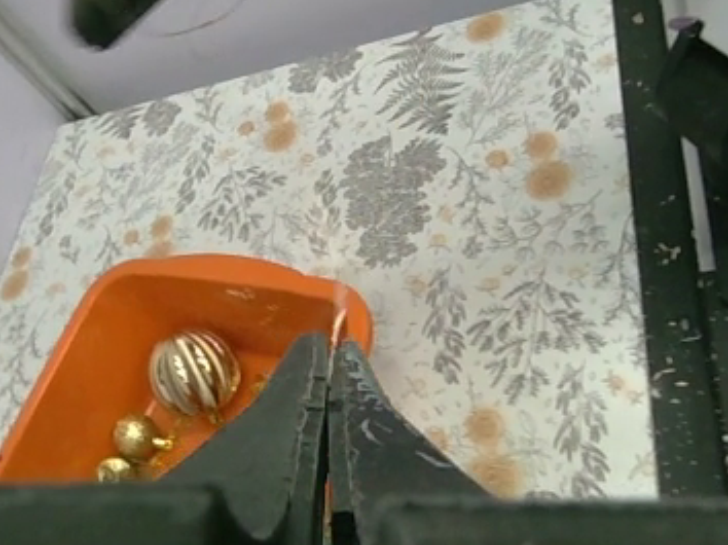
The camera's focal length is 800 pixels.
farther from lens, the point at (554, 17) or the point at (85, 469): The point at (554, 17).
the point at (340, 239) camera range: 0.74 metres.
the point at (589, 169) distance to camera: 0.67 metres.
the point at (48, 130) camera distance: 1.03 metres.
